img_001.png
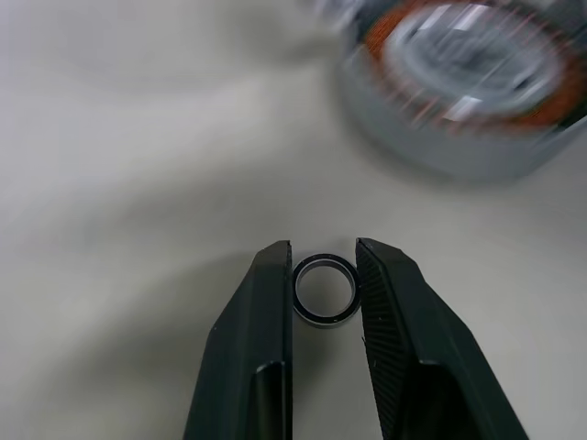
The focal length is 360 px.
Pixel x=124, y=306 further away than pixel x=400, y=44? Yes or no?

No

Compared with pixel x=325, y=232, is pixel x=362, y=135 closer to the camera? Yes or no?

No

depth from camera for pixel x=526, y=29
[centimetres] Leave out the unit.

14.7

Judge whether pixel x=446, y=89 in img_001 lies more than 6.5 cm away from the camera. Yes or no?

Yes

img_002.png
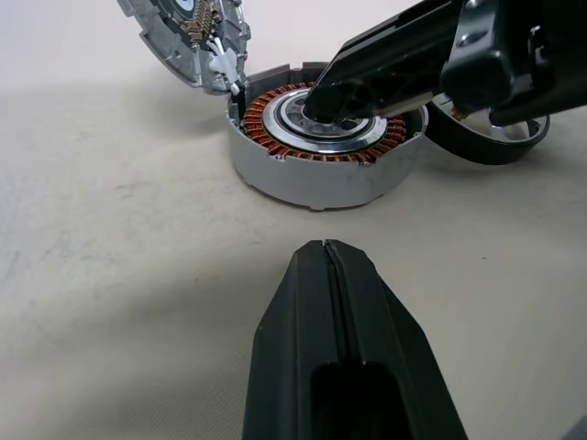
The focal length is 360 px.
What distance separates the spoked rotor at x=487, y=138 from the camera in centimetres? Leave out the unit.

17.2

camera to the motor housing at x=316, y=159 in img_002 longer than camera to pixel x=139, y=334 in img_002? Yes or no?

Yes

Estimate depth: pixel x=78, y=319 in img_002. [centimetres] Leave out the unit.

11.9

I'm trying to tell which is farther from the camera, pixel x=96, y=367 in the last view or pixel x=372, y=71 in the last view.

pixel x=372, y=71 in the last view

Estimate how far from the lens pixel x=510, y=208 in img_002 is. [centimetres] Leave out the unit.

16.3

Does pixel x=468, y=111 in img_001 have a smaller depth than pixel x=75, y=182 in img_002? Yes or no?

Yes

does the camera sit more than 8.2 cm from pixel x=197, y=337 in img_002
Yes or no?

Yes

